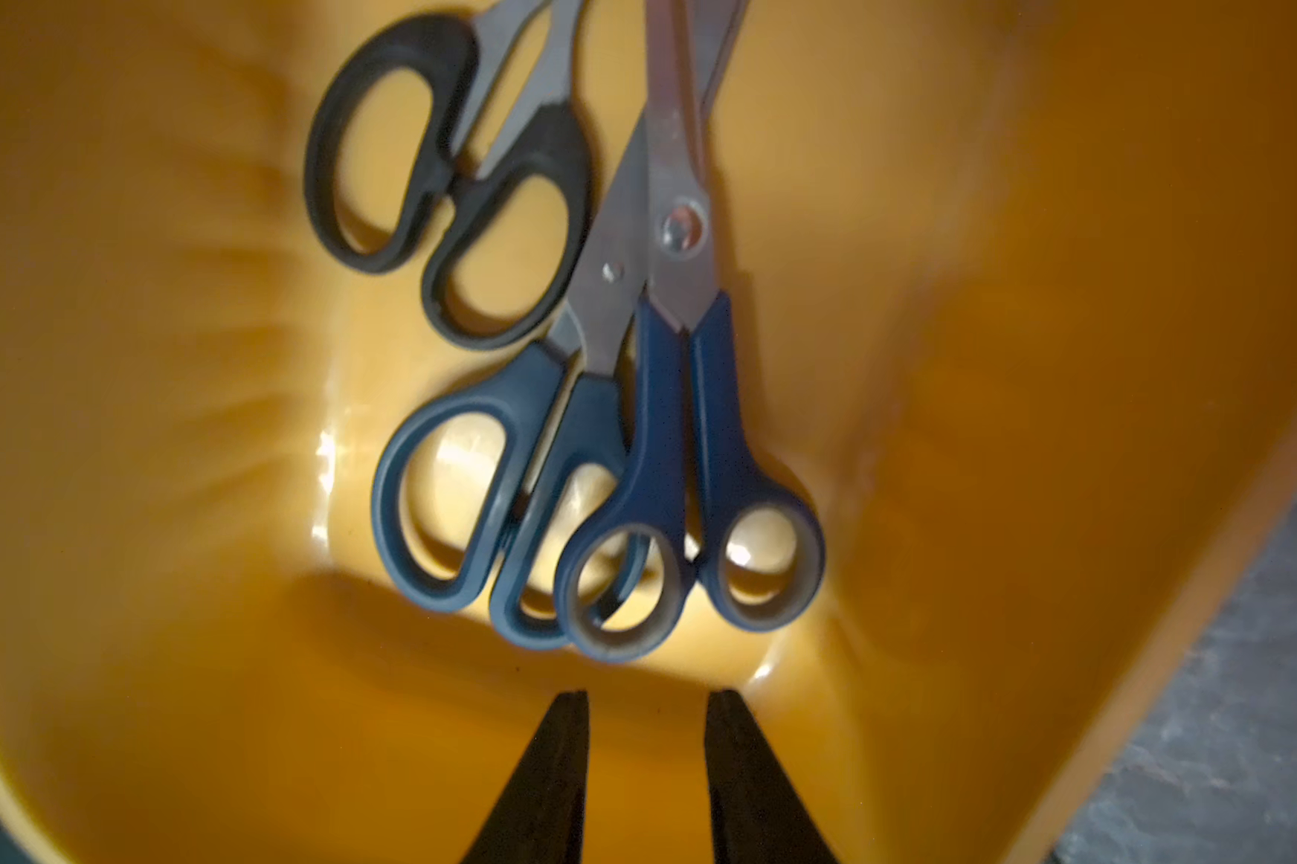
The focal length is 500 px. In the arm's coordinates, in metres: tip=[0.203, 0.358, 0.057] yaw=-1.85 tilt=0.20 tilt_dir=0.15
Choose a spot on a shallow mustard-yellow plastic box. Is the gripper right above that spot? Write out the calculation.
Shallow mustard-yellow plastic box: pixel (169, 562)
Where the gripper would land: (652, 631)
Offset right in the image ≈ -0.095 m
Offset up in the image ≈ 0.025 m
Image right, in the arm's axes = (cos(yaw), sin(yaw)) = (cos(-1.85), sin(-1.85)) = (-0.276, -0.961)
Image up, in the arm's axes = (-sin(yaw), cos(yaw)) = (0.961, -0.276)
Move = offset right × image right + offset up × image up = -0.095 × (-0.276, -0.961) + 0.025 × (0.961, -0.276) = (0.050, 0.084) m
New position = tip + move = (0.203, 0.358) + (0.050, 0.084) = (0.253, 0.442) m
Length of the move = √(0.050² + 0.084²) = 0.098 m
Lined up (within 0.02 m)? 0.098 ≥ 0.02, so no
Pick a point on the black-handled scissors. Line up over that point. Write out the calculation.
Black-handled scissors: pixel (452, 50)
Where the gripper would land: (652, 631)
Offset right in the image ≈ -0.043 m
Offset up in the image ≈ 0.117 m
Image right, in the arm's axes = (cos(yaw), sin(yaw)) = (cos(-1.85), sin(-1.85)) = (-0.276, -0.961)
Image up, in the arm's axes = (-sin(yaw), cos(yaw)) = (0.961, -0.276)
Move = offset right × image right + offset up × image up = -0.043 × (-0.276, -0.961) + 0.117 × (0.961, -0.276) = (0.124, 0.009) m
New position = tip + move = (0.203, 0.358) + (0.124, 0.009) = (0.327, 0.367) m
Length of the move = √(0.124² + 0.009²) = 0.124 m
Lined up before moving (within 0.02 m)? 0.124 ≥ 0.02, so no
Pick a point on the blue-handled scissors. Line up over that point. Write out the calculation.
Blue-handled scissors: pixel (685, 305)
Where the gripper would land: (652, 631)
Offset right in the image ≈ 0.006 m
Offset up in the image ≈ 0.071 m
Image right, in the arm's axes = (cos(yaw), sin(yaw)) = (cos(-1.85), sin(-1.85)) = (-0.276, -0.961)
Image up, in the arm's axes = (-sin(yaw), cos(yaw)) = (0.961, -0.276)
Move = offset right × image right + offset up × image up = 0.006 × (-0.276, -0.961) + 0.071 × (0.961, -0.276) = (0.067, -0.025) m
New position = tip + move = (0.203, 0.358) + (0.067, -0.025) = (0.270, 0.333) m
Length of the move = √(0.067² + (-0.025)²) = 0.072 m
Lined up before moving (within 0.02 m)? 0.072 ≥ 0.02, so no
